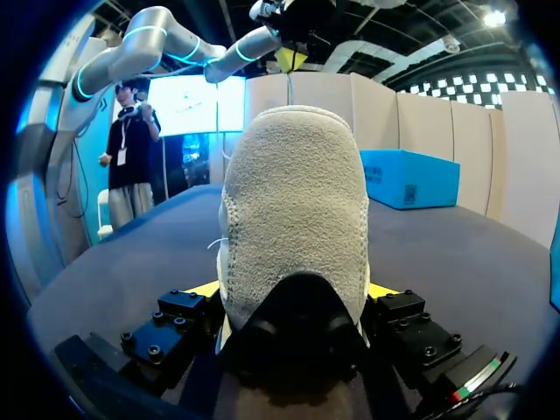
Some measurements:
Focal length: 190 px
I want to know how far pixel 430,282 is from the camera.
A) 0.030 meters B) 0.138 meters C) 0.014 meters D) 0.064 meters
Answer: B
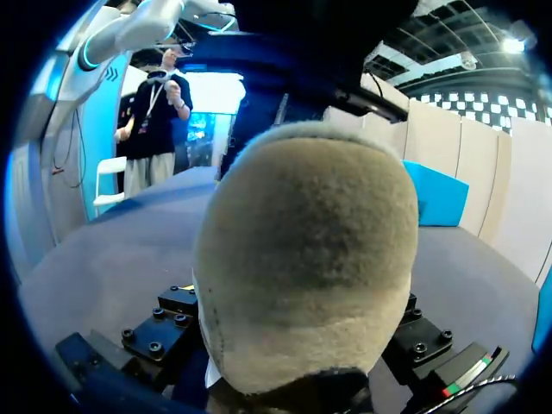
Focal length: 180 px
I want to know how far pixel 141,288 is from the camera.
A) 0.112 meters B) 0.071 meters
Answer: A
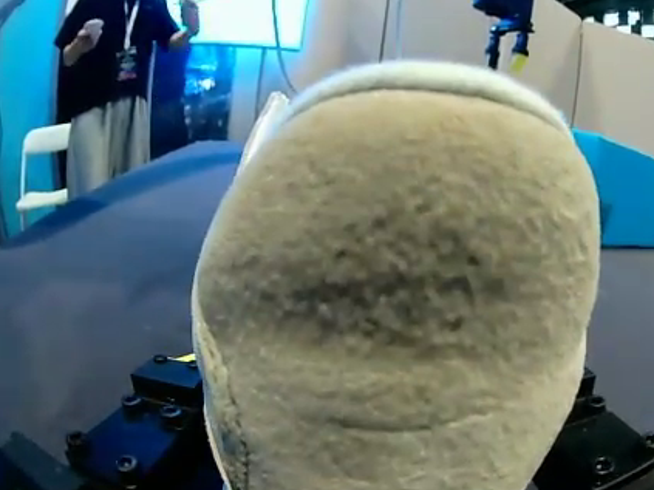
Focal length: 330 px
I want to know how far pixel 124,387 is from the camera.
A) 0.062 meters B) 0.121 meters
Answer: B
